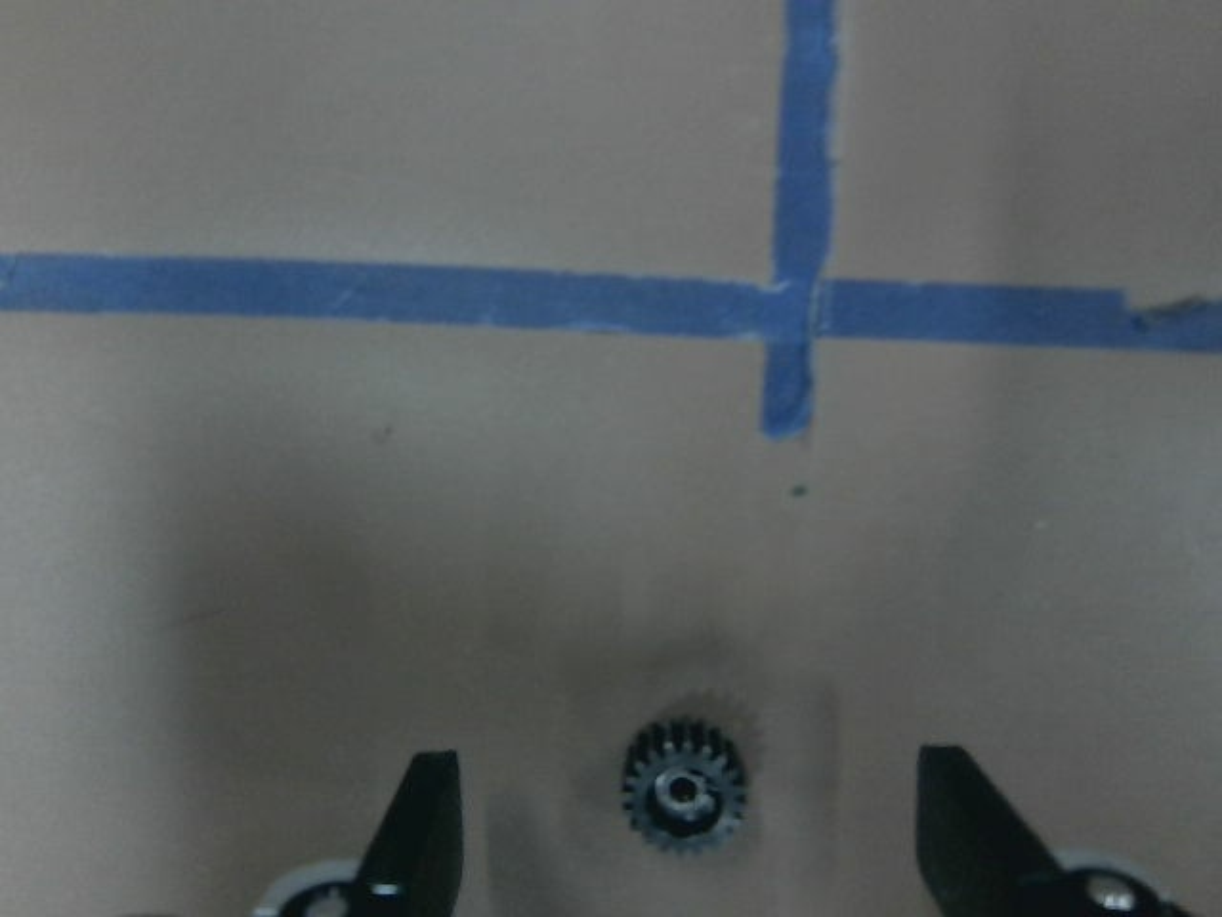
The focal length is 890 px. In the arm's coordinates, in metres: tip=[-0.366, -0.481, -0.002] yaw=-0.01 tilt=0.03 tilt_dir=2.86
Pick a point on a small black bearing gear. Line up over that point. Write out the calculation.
Small black bearing gear: at (684, 778)
Going straight down, the gripper lands at: (684, 779)
Offset right in the picture ≈ 0.000 m
Offset up in the picture ≈ 0.000 m
Picture right, in the arm's axes = (cos(yaw), sin(yaw)) = (cos(-0.01), sin(-0.01)) = (1.000, -0.010)
Picture up, in the arm's axes = (-sin(yaw), cos(yaw)) = (0.010, 1.000)
Move = offset right × picture right + offset up × picture up = 0.000 × (1.000, -0.010) + 0.000 × (0.010, 1.000) = (0.000, 0.000) m
New position = tip + move = (-0.366, -0.481) + (0.000, 0.000) = (-0.366, -0.481) m
Length of the move = √(0.000² + 0.000²) = 0.000 m
Lined up to begin with (within 0.02 m)? 0.000 < 0.02, so yes
